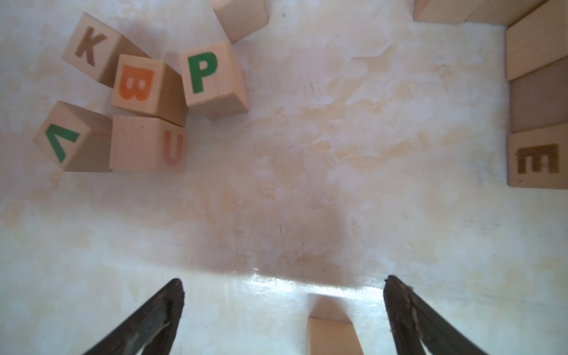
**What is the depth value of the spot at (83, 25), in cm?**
11.8 centimeters

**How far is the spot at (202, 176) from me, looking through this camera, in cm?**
14.0 centimeters

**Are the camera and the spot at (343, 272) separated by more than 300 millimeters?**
nope

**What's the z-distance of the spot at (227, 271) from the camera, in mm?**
137 millimeters

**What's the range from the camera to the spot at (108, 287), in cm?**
14.6 centimeters

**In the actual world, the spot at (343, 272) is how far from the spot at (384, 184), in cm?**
5.9 centimeters

